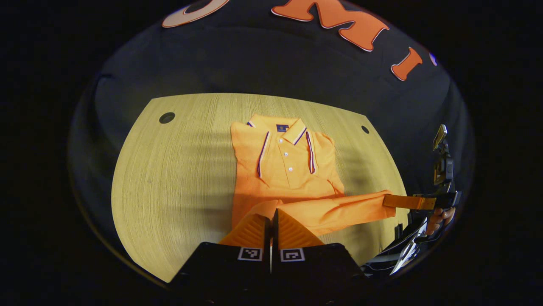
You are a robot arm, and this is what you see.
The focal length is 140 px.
pale wood-grain tabletop (x, y) = 178,178
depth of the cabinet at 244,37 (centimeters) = Cabinet not found.
the point at 299,173 distance to camera (centimeters) = 32.9
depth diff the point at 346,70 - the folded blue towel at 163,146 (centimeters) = Folded blue towel not visible.
